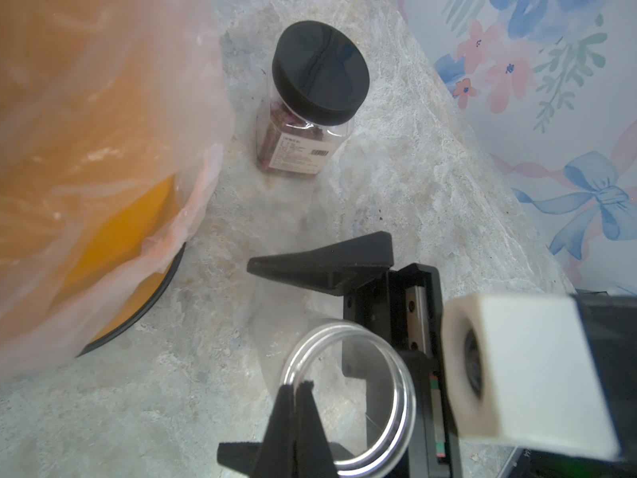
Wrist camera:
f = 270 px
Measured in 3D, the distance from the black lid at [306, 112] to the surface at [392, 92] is 0.265 m.
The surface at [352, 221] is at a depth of 0.339 m.
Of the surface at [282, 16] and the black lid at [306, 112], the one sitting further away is the surface at [282, 16].
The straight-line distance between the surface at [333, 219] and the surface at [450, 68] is 0.398 m.
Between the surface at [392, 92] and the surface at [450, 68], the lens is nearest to the surface at [392, 92].
